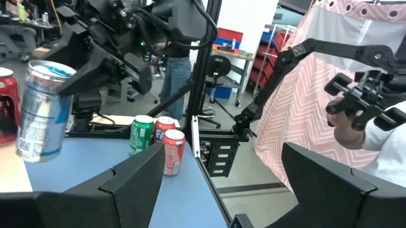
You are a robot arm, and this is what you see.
**How far ahead along the tool axis is the can located at [41, 111] from the TCP?
A. 30cm B. 16cm**
B

**State the lateral offset of the can located at [41, 111] with respect to the gripper tips.
A. right by 23cm B. left by 23cm**
B

